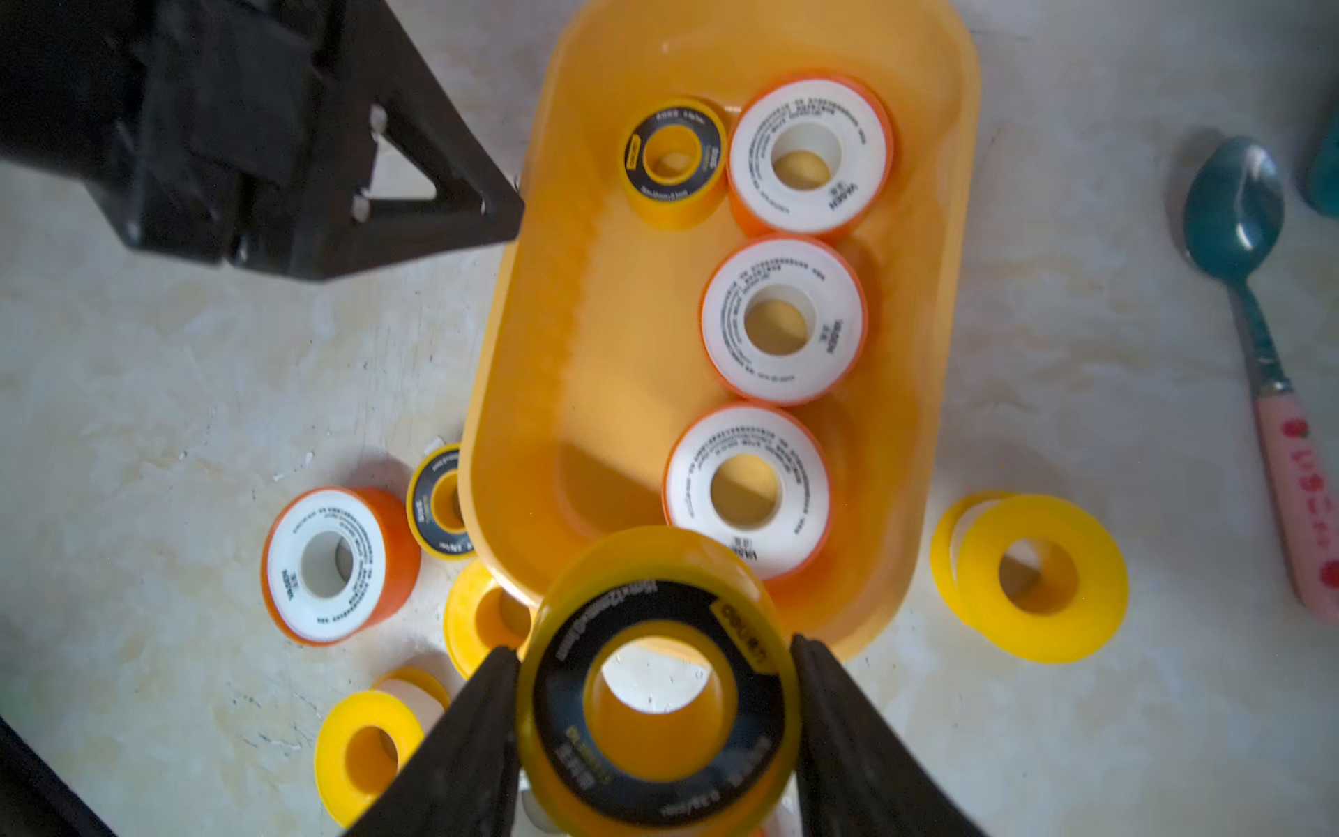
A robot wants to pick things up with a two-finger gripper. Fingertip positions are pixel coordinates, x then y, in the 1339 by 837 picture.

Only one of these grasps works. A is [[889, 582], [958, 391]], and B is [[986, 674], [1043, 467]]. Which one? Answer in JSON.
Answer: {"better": "B", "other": "slips"}

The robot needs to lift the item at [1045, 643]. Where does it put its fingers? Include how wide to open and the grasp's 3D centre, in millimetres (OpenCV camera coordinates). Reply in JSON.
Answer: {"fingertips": [[988, 668], [1034, 469]], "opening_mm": 80, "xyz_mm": [150, 64, 197]}

